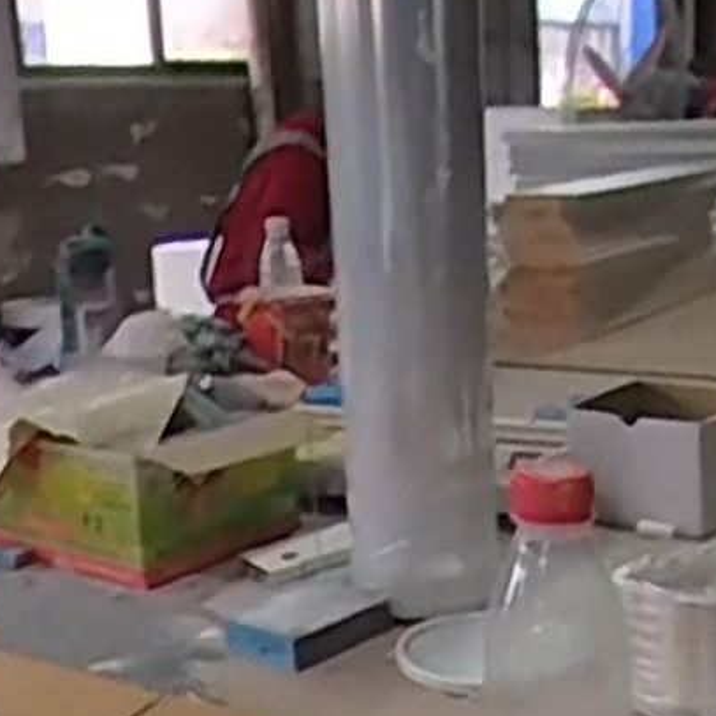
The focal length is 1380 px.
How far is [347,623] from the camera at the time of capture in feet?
3.14

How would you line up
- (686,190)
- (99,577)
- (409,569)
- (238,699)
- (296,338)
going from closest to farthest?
(238,699), (409,569), (99,577), (296,338), (686,190)

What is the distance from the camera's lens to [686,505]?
45.28 inches

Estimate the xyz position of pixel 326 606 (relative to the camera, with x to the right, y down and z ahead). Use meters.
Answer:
(-0.023, 0.176, 0.971)

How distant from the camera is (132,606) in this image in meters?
1.04

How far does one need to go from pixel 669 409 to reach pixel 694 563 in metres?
0.31

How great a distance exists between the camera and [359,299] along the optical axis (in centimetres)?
96.6

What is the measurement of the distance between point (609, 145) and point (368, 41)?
1.60 m

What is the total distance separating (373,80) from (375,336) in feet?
0.55

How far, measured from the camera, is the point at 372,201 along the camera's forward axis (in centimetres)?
93.8

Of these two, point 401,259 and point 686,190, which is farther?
point 686,190

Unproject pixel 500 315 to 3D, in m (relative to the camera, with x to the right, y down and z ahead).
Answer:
(0.206, -0.061, 2.008)

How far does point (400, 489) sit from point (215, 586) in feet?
0.63

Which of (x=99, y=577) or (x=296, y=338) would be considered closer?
(x=99, y=577)

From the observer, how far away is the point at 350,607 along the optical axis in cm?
98.3

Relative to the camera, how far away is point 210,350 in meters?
1.74

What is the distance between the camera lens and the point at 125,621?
101.7cm

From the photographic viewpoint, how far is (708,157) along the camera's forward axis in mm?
2465

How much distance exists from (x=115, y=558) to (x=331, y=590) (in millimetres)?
193

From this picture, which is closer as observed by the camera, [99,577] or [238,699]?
[238,699]

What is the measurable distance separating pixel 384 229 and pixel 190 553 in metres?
0.36

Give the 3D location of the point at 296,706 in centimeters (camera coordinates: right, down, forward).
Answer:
(-3.8, 21.6, 84.7)

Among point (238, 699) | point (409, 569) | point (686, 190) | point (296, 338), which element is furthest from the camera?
point (686, 190)
